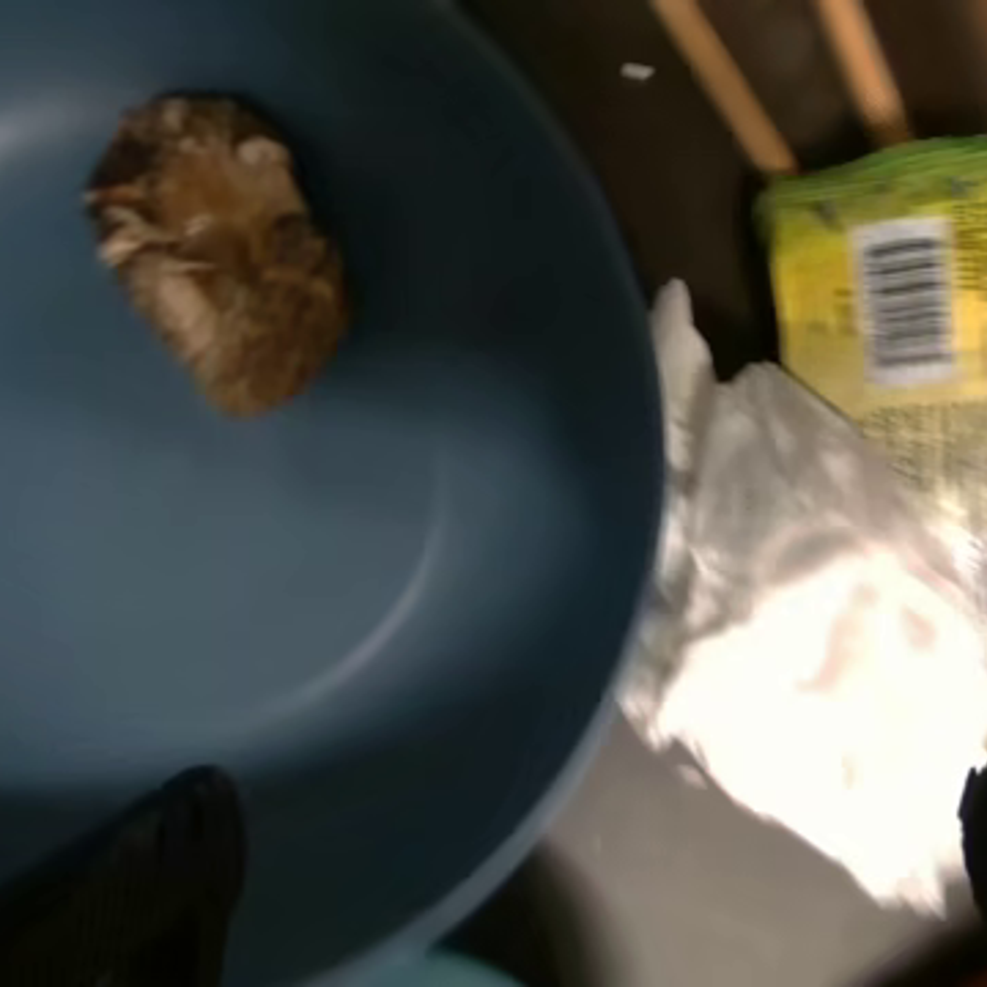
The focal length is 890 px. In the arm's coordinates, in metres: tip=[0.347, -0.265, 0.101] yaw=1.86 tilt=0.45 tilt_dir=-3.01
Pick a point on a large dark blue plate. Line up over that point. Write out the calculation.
Large dark blue plate: at (86, 588)
Going straight down, the gripper lands at: (571, 674)
Offset right in the picture ≈ -0.104 m
Offset up in the picture ≈ 0.011 m
Picture right, in the arm's axes = (cos(yaw), sin(yaw)) = (cos(1.86), sin(1.86)) = (-0.285, 0.958)
Picture up, in the arm's axes = (-sin(yaw), cos(yaw)) = (-0.958, -0.285)
Move = offset right * picture right + offset up * picture up = -0.104 * (-0.285, 0.958) + 0.011 * (-0.958, -0.285) = (0.019, -0.103) m
New position = tip + move = (0.347, -0.265) + (0.019, -0.103) = (0.366, -0.368) m
Distance to move = sqrt(0.019^2 + (-0.103)^2) = 0.105 m
Lined up already (within 0.02 m)? 0.105 >= 0.02, so no
